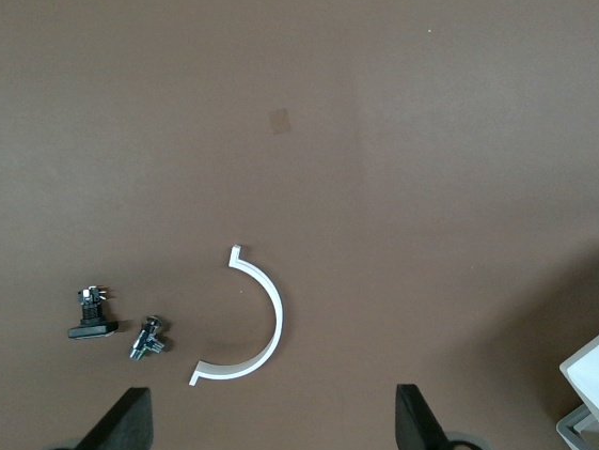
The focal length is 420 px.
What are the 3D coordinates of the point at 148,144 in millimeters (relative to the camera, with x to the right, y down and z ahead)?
(-190, -101, 525)

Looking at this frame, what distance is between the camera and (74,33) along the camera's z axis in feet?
1.672

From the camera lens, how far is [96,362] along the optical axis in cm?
55.5

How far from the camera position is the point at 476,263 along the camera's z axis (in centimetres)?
54.5

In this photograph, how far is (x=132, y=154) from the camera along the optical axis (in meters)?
0.526

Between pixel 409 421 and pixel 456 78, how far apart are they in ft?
1.608

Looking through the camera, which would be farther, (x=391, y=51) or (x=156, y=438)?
(x=156, y=438)

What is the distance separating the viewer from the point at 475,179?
533 mm

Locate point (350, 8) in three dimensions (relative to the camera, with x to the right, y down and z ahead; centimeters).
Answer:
(6.3, -26.4, 51.0)

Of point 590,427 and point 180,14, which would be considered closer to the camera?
point 180,14

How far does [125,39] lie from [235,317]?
37.5cm

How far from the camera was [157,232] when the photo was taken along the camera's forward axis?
1.761ft

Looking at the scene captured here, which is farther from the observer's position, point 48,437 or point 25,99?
point 48,437

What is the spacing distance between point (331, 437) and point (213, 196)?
372mm

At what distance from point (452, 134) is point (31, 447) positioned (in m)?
0.712

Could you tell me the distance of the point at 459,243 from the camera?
1.778 ft

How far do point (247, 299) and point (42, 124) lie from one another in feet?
1.115

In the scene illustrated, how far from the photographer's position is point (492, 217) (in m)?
0.539

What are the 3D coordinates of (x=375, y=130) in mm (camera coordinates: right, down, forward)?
(96, -118, 526)

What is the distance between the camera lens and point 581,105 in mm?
524

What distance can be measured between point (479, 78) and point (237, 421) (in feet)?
1.822
